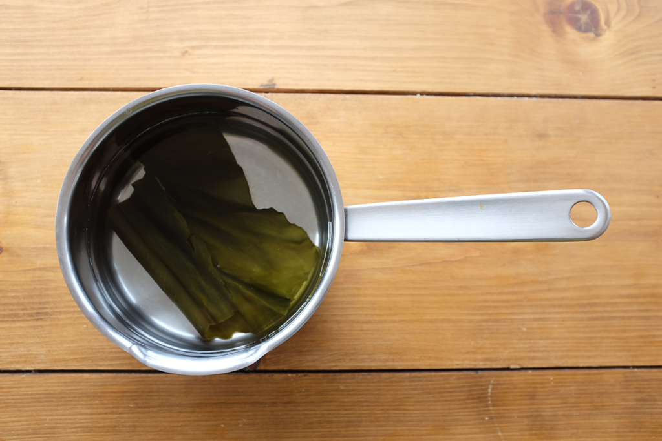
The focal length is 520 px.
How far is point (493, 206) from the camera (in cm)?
27.6
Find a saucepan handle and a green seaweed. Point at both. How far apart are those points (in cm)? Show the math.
Saucepan handle: pixel (478, 219), depth ≈ 27.8 cm
Green seaweed: pixel (213, 236), depth ≈ 34.5 cm
Difference across the image ≈ 15.6 cm
Depth difference = 34.5 - 27.8 = 6.7 cm
Straight-line distance = sqrt(difference across the image^2 + depth difference^2) = sqrt(15.6^2 + 6.7^2) = 17.0 cm
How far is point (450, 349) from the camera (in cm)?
36.0
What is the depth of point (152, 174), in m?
0.35
